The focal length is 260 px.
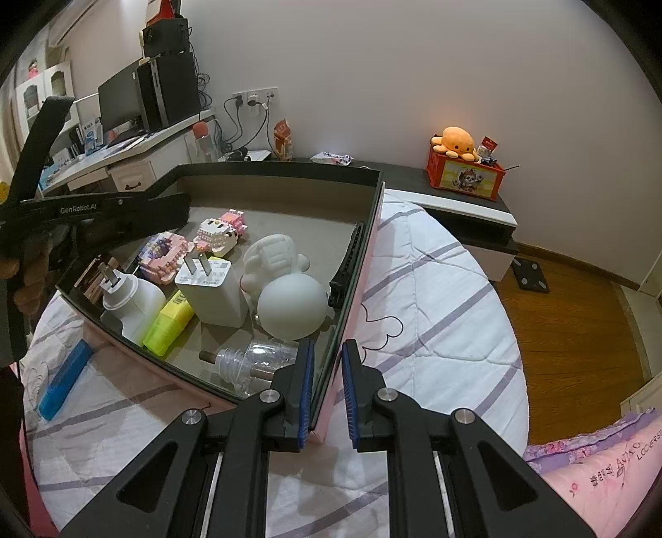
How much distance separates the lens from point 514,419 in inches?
4.85

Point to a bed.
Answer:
(434, 298)

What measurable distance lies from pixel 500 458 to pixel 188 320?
207mm

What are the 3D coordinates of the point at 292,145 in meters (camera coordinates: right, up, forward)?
(-0.169, 0.701, 1.151)

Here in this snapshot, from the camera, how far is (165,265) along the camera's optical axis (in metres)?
0.194

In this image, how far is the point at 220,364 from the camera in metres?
0.139

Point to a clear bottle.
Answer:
(256,364)

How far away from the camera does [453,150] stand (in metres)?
0.833

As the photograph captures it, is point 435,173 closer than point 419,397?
No

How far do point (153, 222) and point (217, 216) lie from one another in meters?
0.087

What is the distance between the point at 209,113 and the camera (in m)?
0.998

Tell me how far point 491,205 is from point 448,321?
1.017 metres

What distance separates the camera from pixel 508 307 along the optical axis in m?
1.022

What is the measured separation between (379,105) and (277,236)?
111.6 centimetres

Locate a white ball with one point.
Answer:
(291, 306)

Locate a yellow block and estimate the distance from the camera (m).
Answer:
(167, 327), 0.165 m

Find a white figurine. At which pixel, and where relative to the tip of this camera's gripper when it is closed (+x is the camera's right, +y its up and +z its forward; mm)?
[275,258], offset (-33, 52, 29)

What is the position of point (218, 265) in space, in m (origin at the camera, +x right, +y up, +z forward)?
(-0.070, 0.012, 0.157)

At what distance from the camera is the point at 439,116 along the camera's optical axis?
0.894 metres

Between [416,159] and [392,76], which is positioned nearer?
[392,76]

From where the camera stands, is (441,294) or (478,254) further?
(478,254)

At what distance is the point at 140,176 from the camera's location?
2.551 feet

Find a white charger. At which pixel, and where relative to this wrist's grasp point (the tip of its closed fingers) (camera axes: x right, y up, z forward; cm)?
(211, 289), offset (-7.3, 3.3, 1.9)
